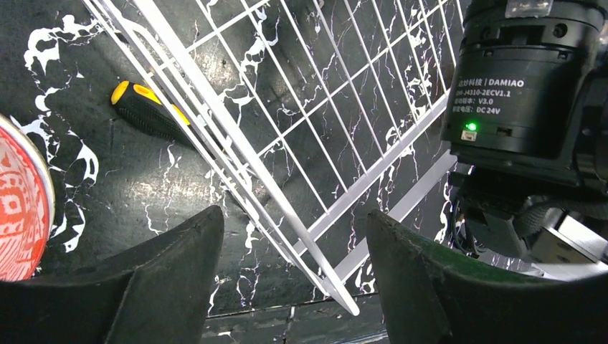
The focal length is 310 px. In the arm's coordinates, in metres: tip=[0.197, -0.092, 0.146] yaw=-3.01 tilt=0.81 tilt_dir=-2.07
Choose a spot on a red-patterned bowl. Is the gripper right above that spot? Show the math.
Red-patterned bowl: pixel (24, 209)
Spot straight below the gripper: (210, 162)
Gap right in the image: about -0.115 m
Gap up in the image: about -0.005 m
Image right, in the arm's axes = (cos(yaw), sin(yaw)) = (cos(-3.01), sin(-3.01)) = (-0.991, -0.131)
Image up, in the arm's axes = (-sin(yaw), cos(yaw)) = (0.131, -0.991)
Move = gap right * image right + gap up * image up = -0.115 * (-0.991, -0.131) + (-0.005) * (0.131, -0.991) = (0.113, 0.020) m
Goal = tip + move = (0.197, -0.092) + (0.113, 0.020) = (0.310, -0.072) m
Distance to move = sqrt(0.113^2 + 0.020^2) = 0.115 m
Lined up (within 0.02 m)? 0.115 >= 0.02, so no
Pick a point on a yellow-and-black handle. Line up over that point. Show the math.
Yellow-and-black handle: pixel (140, 109)
Spot straight below the gripper: (210, 162)
Gap right in the image: about -0.052 m
Gap up in the image: about 0.045 m
Image right, in the arm's axes = (cos(yaw), sin(yaw)) = (cos(-3.01), sin(-3.01)) = (-0.991, -0.131)
Image up, in the arm's axes = (-sin(yaw), cos(yaw)) = (0.131, -0.991)
Move = gap right * image right + gap up * image up = -0.052 * (-0.991, -0.131) + 0.045 * (0.131, -0.991) = (0.057, -0.038) m
Goal = tip + move = (0.197, -0.092) + (0.057, -0.038) = (0.254, -0.130) m
Distance to move = sqrt(0.057^2 + (-0.038)^2) = 0.069 m
Lined up before the move (within 0.02 m)? 0.069 >= 0.02, so no
